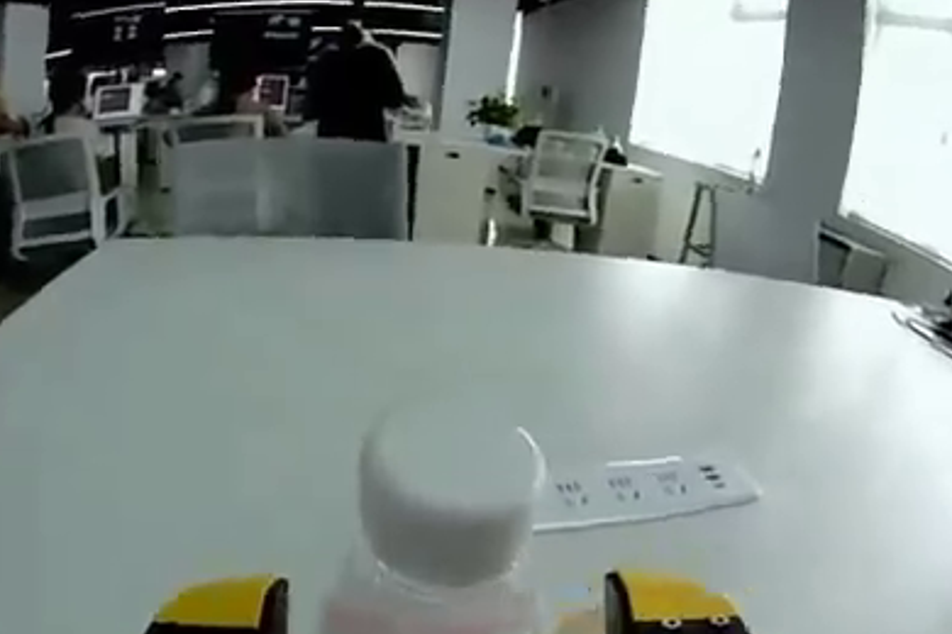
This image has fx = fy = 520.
The width across the white cap works out to 29 millimetres.
The white power strip appears at a camera distance of 350 millimetres.
